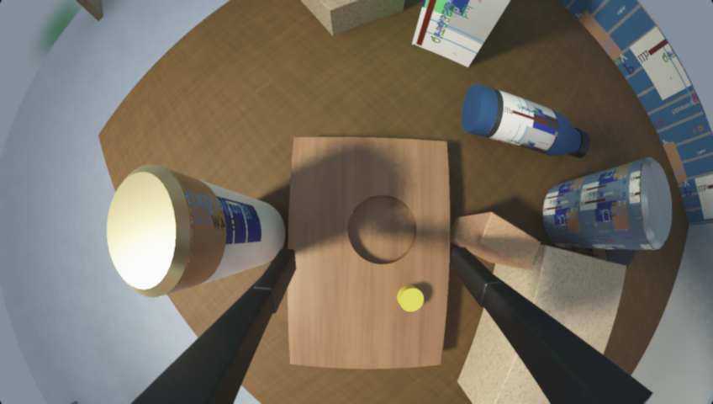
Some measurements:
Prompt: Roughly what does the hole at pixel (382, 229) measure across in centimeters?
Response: 5.0

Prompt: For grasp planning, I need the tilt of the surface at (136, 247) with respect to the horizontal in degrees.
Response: 0

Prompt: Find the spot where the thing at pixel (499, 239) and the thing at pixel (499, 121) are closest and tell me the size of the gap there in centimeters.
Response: 7.1

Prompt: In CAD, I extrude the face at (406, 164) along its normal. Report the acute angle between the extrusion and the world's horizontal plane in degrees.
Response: 90

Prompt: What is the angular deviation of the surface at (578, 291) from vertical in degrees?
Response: 90

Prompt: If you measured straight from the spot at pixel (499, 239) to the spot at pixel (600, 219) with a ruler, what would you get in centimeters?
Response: 9.3

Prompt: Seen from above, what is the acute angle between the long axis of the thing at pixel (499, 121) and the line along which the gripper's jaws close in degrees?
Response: 8

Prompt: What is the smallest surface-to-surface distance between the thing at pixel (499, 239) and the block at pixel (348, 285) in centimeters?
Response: 0.5

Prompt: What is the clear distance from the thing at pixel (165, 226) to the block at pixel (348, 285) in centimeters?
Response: 0.7

